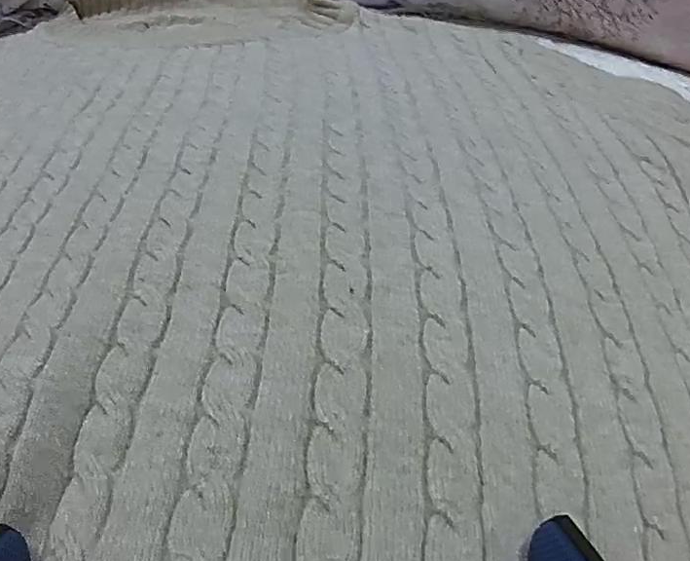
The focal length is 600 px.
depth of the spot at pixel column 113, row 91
246 millimetres
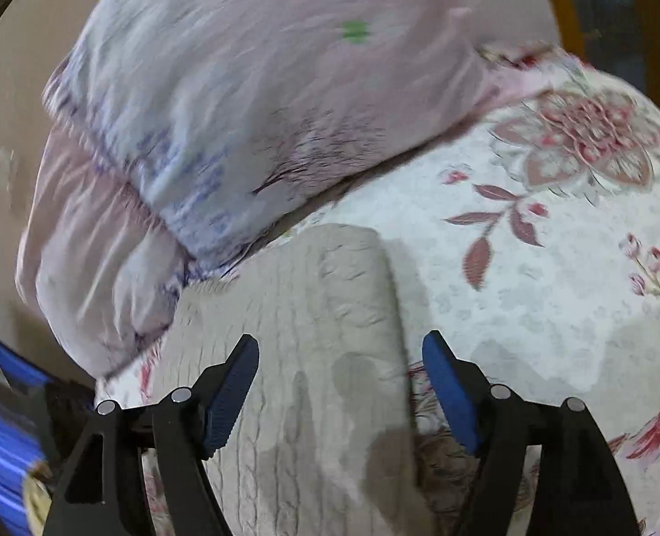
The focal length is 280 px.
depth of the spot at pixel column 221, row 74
183 millimetres
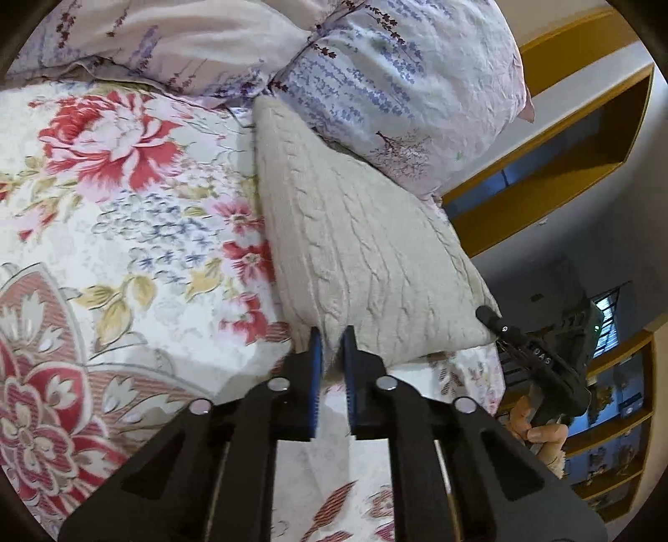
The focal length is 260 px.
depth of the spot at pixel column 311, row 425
67 millimetres
